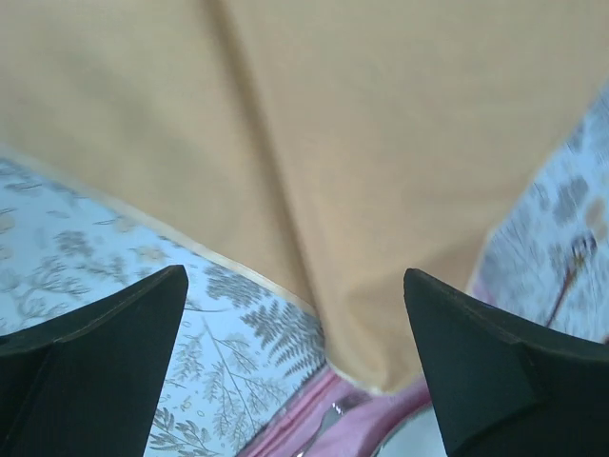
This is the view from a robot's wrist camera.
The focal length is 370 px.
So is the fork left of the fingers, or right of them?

Right

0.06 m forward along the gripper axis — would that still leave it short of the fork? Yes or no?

No

